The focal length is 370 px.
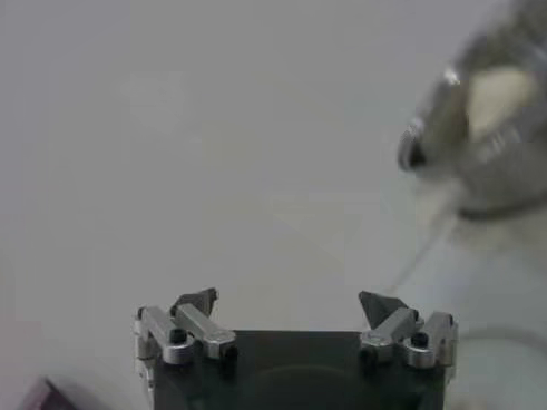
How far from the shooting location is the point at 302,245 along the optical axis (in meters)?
0.713

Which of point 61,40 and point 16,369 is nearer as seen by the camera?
point 61,40

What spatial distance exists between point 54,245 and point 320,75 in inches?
24.56

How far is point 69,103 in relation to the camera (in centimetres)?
70.5

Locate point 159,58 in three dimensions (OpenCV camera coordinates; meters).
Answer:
(-0.212, -0.273, 0.684)

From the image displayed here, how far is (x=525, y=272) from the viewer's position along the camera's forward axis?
0.449 meters

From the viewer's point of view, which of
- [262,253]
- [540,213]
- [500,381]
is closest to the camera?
[540,213]

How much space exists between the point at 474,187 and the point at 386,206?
1.296 feet

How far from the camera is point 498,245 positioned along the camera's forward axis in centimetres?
33.2

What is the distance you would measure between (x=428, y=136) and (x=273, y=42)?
35.6cm

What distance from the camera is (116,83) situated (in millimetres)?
695

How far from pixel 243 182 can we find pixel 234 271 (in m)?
0.178

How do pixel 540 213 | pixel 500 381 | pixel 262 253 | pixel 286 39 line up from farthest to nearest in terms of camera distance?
pixel 262 253, pixel 286 39, pixel 500 381, pixel 540 213

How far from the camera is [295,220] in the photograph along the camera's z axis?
707 millimetres

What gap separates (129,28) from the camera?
683 mm

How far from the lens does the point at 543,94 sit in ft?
0.731

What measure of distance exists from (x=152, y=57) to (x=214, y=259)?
401 millimetres

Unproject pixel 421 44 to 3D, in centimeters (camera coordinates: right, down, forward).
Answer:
(26.0, -28.2, 63.8)

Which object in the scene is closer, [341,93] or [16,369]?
[341,93]

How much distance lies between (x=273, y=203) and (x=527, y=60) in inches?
17.37

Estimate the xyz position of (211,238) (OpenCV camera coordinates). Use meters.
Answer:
(-0.123, 0.067, 0.723)

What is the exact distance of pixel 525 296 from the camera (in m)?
0.428
